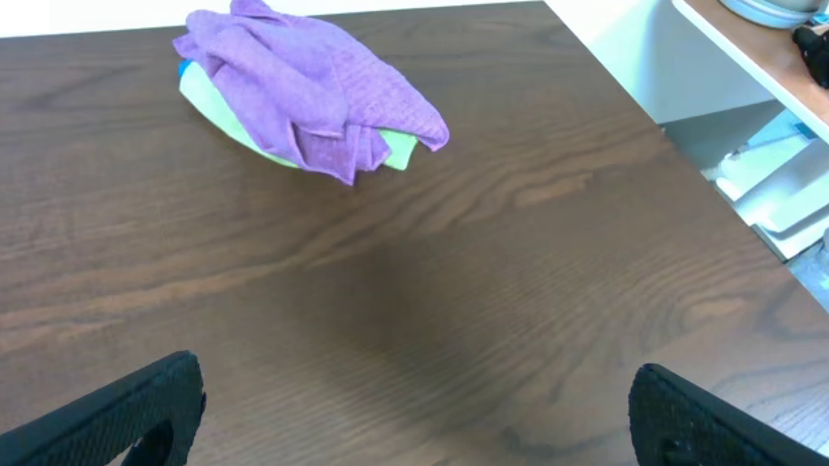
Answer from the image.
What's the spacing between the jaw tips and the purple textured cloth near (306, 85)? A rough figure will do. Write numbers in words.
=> Thirty-three centimetres.
